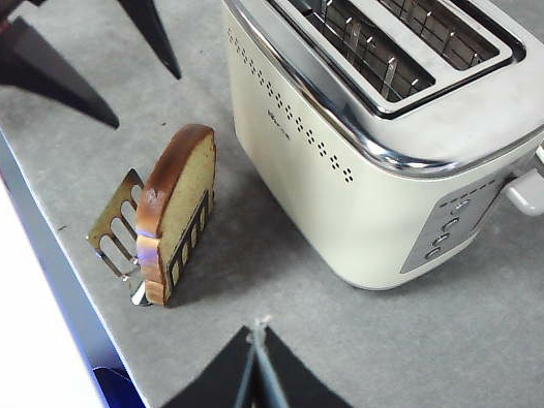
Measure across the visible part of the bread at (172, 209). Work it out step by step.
Real span: about 12.3 cm
Edges: (144, 278), (206, 127)
Span in the image = sqrt((206 - 144)^2 + (278 - 127)^2) = 163 px
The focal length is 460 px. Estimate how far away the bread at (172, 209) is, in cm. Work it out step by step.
Depth = focal length * real span / span in the image = 460 * 12.3 / 163 = 34.7 cm
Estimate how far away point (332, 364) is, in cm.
38.2
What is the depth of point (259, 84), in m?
0.355
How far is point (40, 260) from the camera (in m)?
0.436
